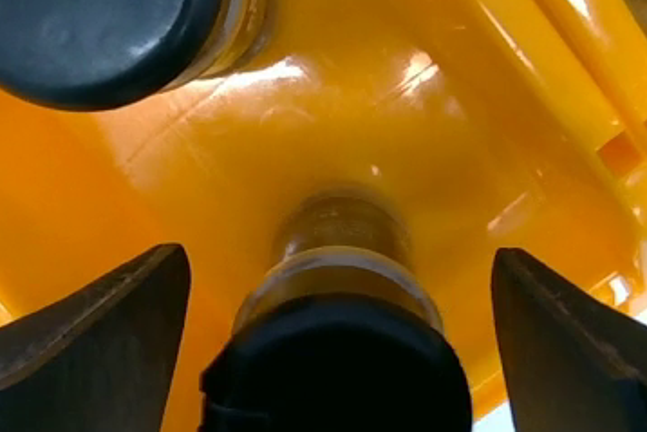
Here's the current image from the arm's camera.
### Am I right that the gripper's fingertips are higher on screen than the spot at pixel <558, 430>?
Yes.

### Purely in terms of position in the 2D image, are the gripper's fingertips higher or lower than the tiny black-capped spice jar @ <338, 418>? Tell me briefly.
In the 2D image, the gripper's fingertips appear higher than the tiny black-capped spice jar @ <338, 418>.

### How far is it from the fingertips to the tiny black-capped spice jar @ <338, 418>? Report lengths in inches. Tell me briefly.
I estimate 1.9 inches.

